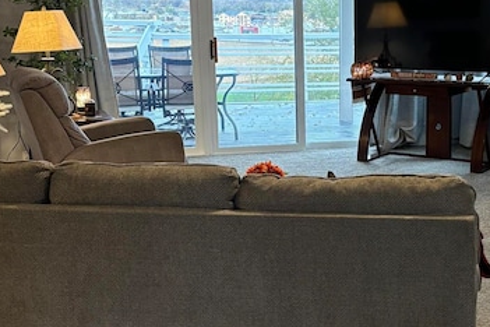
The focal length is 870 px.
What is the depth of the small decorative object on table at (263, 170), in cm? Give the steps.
Opposite edges: (245, 171), (285, 172)
True size ≈ 17.2 cm
Apparent size = √((285 − 245)² + (172 − 171)²) = 40 px
Distance = focal length × true size ÷ apparent size = 870 × 17.2 ÷ 40 = 374.1 cm
